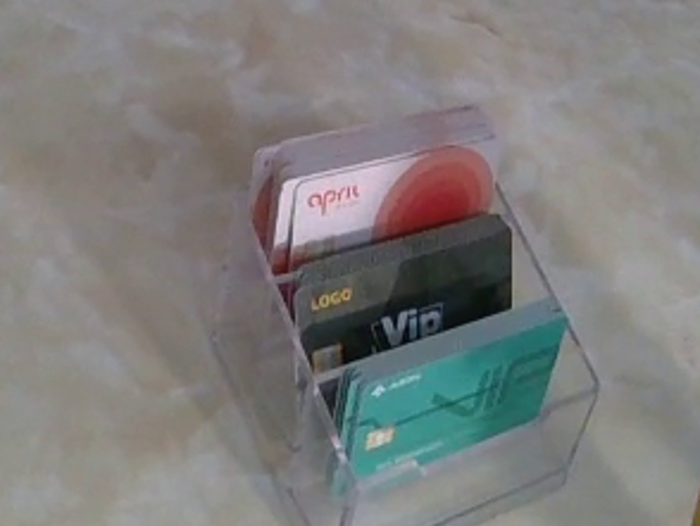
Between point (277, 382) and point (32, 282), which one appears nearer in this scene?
point (277, 382)

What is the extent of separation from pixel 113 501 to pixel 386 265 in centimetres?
11.6

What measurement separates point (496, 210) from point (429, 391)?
0.252 feet

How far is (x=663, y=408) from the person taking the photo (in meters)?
0.403

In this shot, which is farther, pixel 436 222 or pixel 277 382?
pixel 436 222

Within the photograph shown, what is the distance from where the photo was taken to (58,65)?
390mm

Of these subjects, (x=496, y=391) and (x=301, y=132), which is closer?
(x=496, y=391)

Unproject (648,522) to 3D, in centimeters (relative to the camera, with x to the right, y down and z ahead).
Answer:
(10.7, 9.3, 37.0)

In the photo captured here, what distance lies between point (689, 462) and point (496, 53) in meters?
0.219

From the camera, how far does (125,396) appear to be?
0.323 meters

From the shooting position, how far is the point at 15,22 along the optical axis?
0.396 m

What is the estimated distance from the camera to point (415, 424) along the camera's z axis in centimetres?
31.9

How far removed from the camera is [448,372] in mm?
313

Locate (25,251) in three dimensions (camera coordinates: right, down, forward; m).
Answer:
(-0.120, -0.004, 0.338)

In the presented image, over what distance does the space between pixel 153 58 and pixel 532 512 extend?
243 millimetres

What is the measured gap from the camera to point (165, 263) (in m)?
0.356

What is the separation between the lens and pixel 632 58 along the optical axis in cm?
53.2
